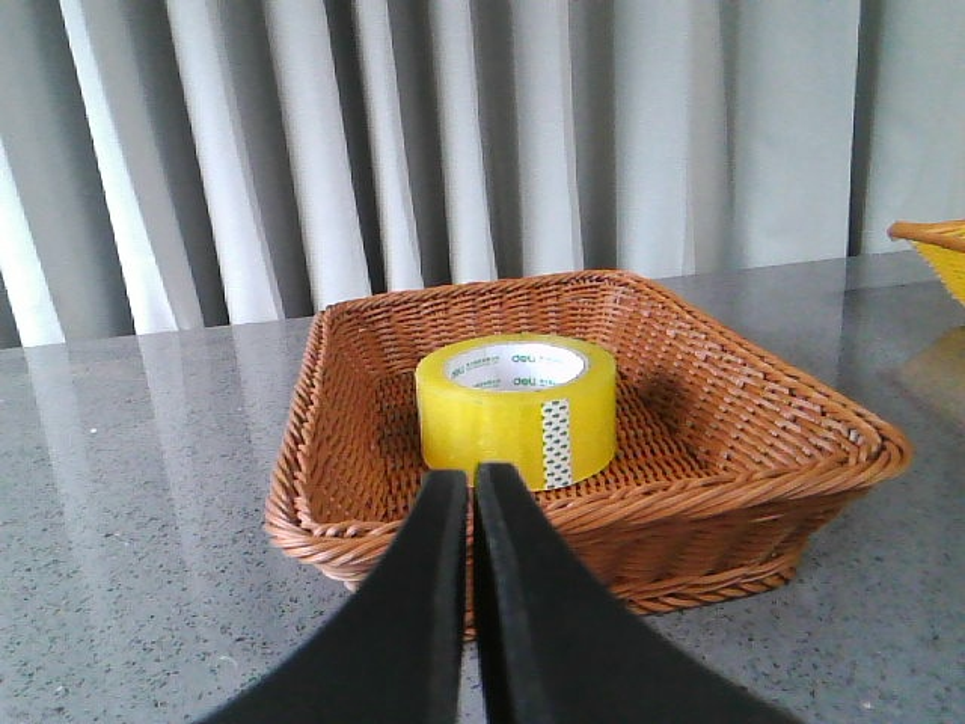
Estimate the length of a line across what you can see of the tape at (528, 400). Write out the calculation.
Real size ≈ 10.2 cm
Edges: (419, 411), (614, 411)
Size in the image = 614 - 419 = 195 px
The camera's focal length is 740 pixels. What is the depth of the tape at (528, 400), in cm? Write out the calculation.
Depth = focal length * real size / size in the image = 740 * 10.2 / 195 = 38.7 cm
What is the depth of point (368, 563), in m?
0.238
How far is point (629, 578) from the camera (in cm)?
28.5
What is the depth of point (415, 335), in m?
0.556
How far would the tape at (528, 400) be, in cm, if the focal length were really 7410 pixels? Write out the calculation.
Depth = focal length * real size / size in the image = 7410 * 10.2 / 195 = 387.6 cm
